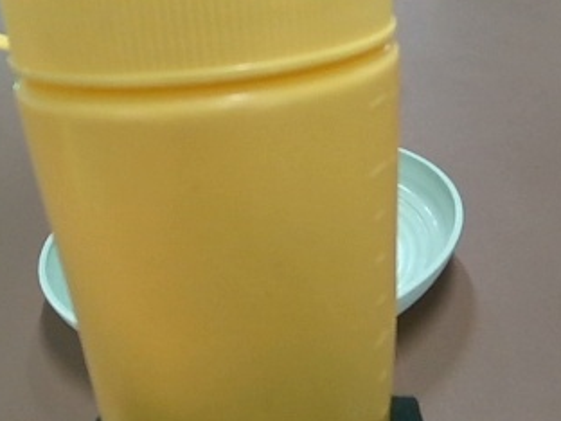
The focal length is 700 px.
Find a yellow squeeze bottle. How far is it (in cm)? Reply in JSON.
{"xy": [205, 67], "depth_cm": 7.5}
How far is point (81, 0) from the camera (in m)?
0.074
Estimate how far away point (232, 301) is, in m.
0.086
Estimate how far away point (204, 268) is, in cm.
8.4
